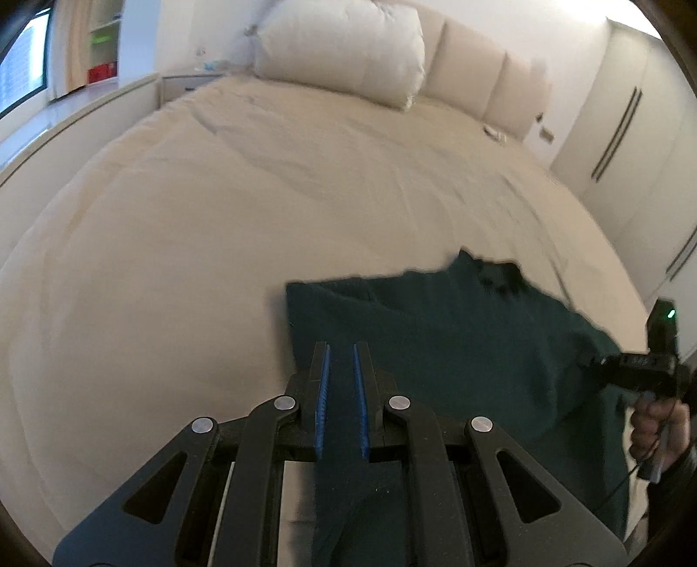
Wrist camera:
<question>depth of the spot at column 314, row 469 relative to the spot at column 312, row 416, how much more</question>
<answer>3.3 inches more distance.</answer>
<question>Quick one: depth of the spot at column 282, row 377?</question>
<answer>About 7.6 inches from the camera.</answer>
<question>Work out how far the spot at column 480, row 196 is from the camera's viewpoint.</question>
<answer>I'd estimate 19.7 inches.</answer>
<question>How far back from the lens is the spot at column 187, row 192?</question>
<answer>11.6 inches or so.</answer>
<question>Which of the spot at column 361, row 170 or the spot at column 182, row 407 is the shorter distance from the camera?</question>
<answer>I'd say the spot at column 182, row 407.</answer>
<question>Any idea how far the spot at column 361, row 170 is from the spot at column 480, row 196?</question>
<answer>Roughly 10.8 inches.</answer>
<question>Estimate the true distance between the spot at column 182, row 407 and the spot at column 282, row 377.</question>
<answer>About 3.2 inches, straight-line.</answer>
